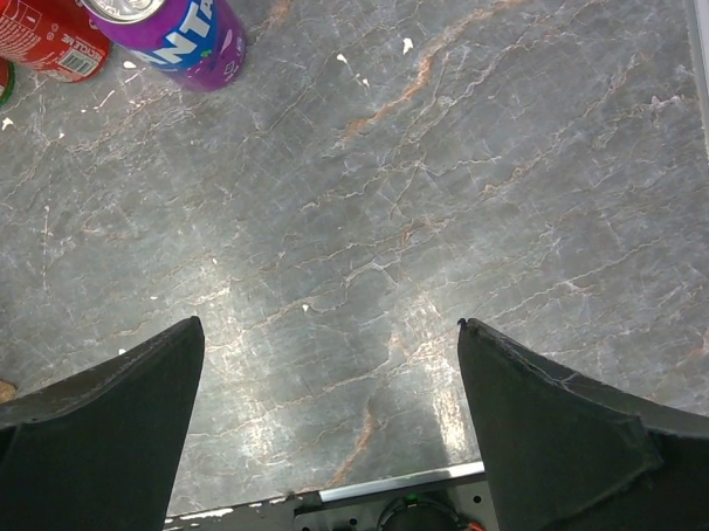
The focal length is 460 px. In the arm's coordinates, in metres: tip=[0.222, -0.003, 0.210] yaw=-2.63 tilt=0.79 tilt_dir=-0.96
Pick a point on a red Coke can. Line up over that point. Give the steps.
Red Coke can: at (49, 35)
Going straight down, the gripper lands at: (358, 277)
Gap right in the image ≈ -0.189 m
Gap up in the image ≈ 0.156 m
Image right, in the arm's axes = (cos(yaw), sin(yaw)) = (cos(-2.63), sin(-2.63)) = (-0.872, -0.490)
Image up, in the arm's axes = (-sin(yaw), cos(yaw)) = (0.490, -0.872)
Move = gap right * image right + gap up * image up = -0.189 * (-0.872, -0.490) + 0.156 * (0.490, -0.872) = (0.241, -0.043) m
New position = tip + move = (0.222, -0.003) + (0.241, -0.043) = (0.463, -0.046) m
Distance to move = sqrt(0.241^2 + (-0.043)^2) = 0.245 m
Lined up before moving (within 0.02 m)? 0.245 >= 0.02, so no
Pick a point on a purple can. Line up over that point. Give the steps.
Purple can: at (192, 40)
Going straight down, the gripper lands at: (358, 277)
Gap right in the image ≈ -0.090 m
Gap up in the image ≈ 0.142 m
Image right, in the arm's axes = (cos(yaw), sin(yaw)) = (cos(-2.63), sin(-2.63)) = (-0.872, -0.490)
Image up, in the arm's axes = (-sin(yaw), cos(yaw)) = (0.490, -0.872)
Move = gap right * image right + gap up * image up = -0.090 * (-0.872, -0.490) + 0.142 * (0.490, -0.872) = (0.148, -0.080) m
New position = tip + move = (0.222, -0.003) + (0.148, -0.080) = (0.370, -0.083) m
Distance to move = sqrt(0.148^2 + (-0.080)^2) = 0.168 m
Lined up before moving (within 0.02 m)? 0.168 >= 0.02, so no
